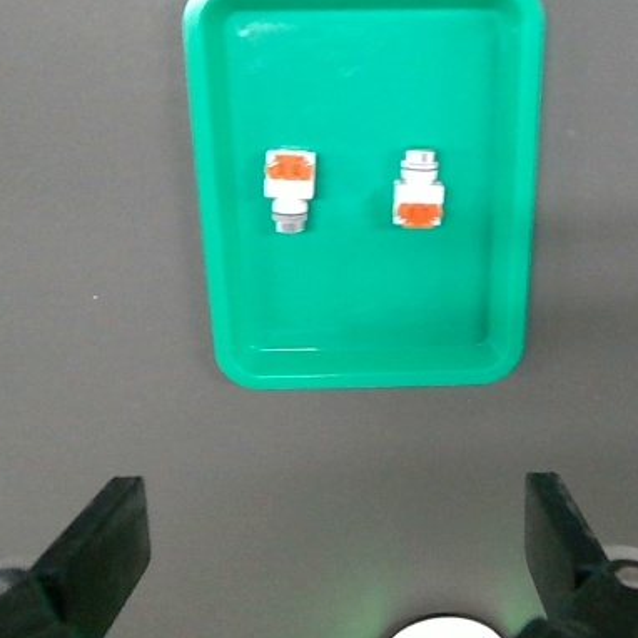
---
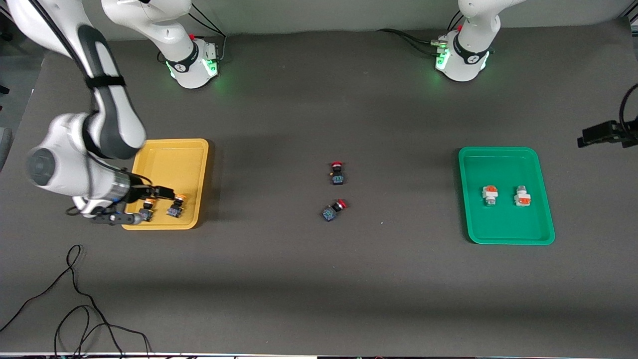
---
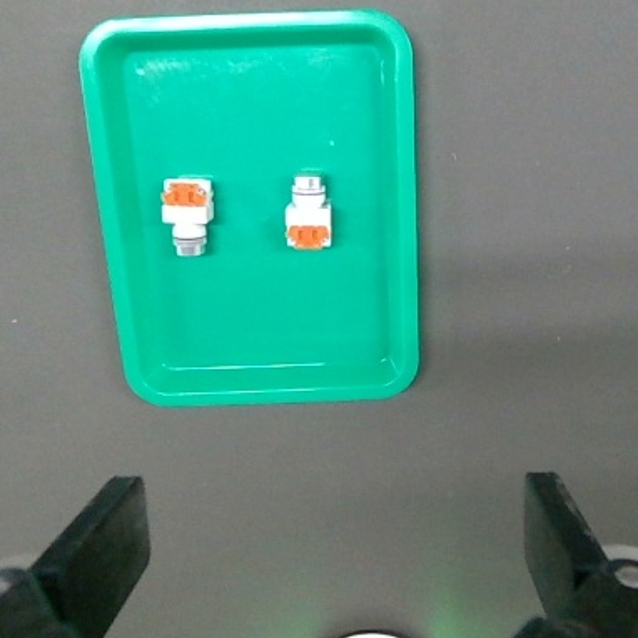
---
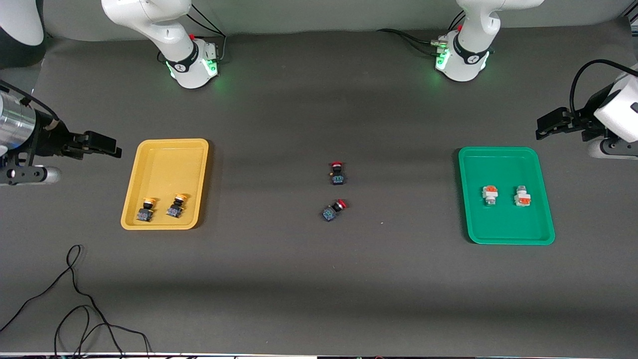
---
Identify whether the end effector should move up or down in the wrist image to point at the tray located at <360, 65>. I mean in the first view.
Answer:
Move up in the image.
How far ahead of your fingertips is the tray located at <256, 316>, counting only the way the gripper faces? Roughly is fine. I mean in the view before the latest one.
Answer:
43 cm in the pointing direction.
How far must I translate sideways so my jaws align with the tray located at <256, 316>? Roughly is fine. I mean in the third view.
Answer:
About 10 cm left.
